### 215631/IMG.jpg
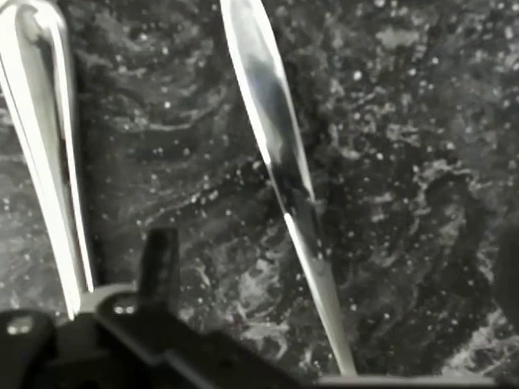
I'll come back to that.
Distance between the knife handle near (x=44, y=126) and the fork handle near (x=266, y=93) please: 63 mm.
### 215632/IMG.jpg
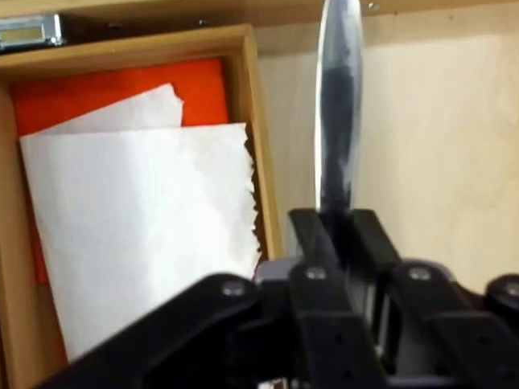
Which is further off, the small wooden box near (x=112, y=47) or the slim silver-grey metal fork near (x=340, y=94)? The small wooden box.
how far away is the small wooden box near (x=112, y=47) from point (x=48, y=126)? 73 mm.
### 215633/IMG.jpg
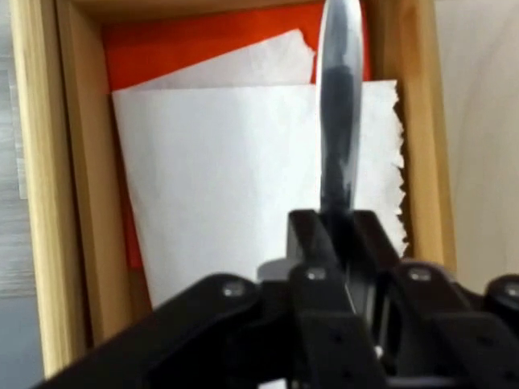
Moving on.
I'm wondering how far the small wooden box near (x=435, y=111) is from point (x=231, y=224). 106 mm.
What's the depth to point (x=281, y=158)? 285 mm.
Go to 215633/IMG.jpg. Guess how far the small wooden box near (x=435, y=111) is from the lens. 252 mm.
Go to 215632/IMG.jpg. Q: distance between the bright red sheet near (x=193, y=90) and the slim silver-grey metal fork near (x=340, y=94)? 208 mm.
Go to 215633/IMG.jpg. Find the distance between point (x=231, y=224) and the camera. 287 mm.
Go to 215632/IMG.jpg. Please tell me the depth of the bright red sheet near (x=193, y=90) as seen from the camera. 357 mm.
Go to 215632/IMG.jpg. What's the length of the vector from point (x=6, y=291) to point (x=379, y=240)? 236 mm.
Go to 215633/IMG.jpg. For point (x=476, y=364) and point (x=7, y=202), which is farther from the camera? Point (x=7, y=202).
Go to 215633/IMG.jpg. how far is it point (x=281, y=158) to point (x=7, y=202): 877 mm.
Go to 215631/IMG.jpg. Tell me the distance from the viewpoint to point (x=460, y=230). 177 mm.
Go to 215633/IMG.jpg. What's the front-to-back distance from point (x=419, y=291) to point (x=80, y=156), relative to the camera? 124 mm.
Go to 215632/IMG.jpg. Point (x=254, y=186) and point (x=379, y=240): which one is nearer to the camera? Point (x=379, y=240).
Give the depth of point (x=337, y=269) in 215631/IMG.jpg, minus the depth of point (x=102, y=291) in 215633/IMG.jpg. -75 mm.
